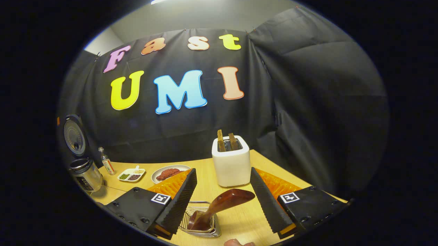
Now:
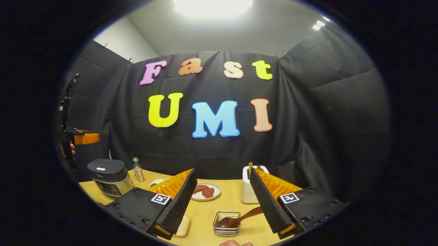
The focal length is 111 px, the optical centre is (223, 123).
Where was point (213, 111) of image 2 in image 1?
[175, 82]
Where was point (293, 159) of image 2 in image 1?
[273, 129]
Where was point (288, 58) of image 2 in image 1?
[258, 31]
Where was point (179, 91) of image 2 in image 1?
[140, 69]
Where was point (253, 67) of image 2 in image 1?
[220, 40]
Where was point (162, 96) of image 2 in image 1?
[123, 78]
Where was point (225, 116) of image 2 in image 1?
[189, 85]
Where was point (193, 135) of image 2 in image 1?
[157, 111]
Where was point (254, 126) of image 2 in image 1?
[223, 95]
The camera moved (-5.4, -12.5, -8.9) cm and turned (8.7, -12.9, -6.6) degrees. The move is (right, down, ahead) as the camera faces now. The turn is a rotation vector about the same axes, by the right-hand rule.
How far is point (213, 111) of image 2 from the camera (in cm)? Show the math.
Match in image 1: (175, 82)
Lens distortion: too large to triangulate
Depth by eye ≈ 86.8 cm
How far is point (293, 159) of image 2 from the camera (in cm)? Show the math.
Match in image 1: (273, 129)
Lens distortion: too large to triangulate
Depth by eye ≈ 78.7 cm
